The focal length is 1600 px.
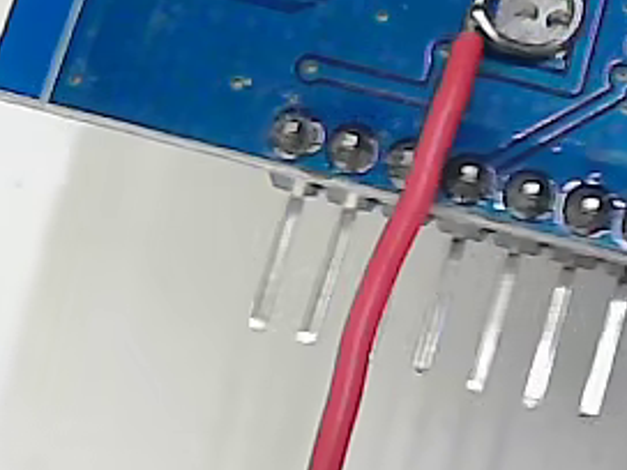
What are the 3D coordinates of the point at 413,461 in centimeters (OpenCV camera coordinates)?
(1.3, 3.1, 21.3)

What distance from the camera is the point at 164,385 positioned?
0.720 ft

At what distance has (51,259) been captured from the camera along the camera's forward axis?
0.741ft

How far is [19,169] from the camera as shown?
230mm

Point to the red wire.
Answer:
(363, 314)

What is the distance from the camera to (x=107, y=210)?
0.23 metres

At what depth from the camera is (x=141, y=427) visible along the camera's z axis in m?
0.22

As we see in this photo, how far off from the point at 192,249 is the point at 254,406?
24mm

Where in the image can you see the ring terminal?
(533, 10)

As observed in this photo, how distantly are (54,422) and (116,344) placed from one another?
0.047 feet

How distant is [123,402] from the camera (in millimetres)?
220

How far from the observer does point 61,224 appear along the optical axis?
0.23m

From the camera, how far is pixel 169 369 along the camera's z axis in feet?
0.72

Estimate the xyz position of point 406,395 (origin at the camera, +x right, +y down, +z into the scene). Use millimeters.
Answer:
(13, 22, 216)
